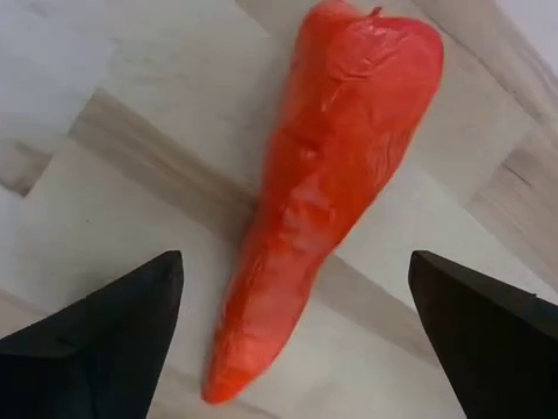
> Depth estimate for the spot at pixel column 350, row 28, please.
Options: 90 millimeters | 46 millimeters | 177 millimeters | 23 millimeters
90 millimeters
> Which has the larger depth value, the spot at pixel column 466, row 47 or the spot at pixel column 448, row 355?
Options: the spot at pixel column 448, row 355 | the spot at pixel column 466, row 47
the spot at pixel column 466, row 47
> How far away from the viewer does the spot at pixel column 154, row 47 sit?
Options: 249 millimeters | 114 millimeters | 24 millimeters | 52 millimeters
114 millimeters
